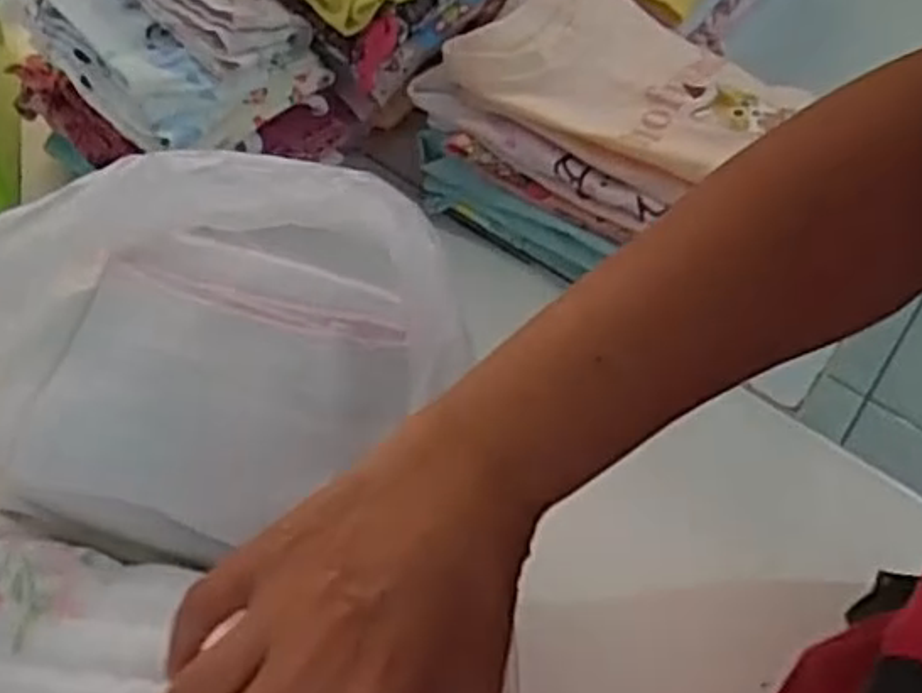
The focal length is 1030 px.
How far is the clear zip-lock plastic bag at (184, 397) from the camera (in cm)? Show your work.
Edges: (34, 397), (409, 397)
Real size ≈ 15.6 cm
Apparent size = 409 - 34 = 375 px
Distance = focal length · real size / apparent size = 1030 · 15.6 / 375 = 42.8 cm
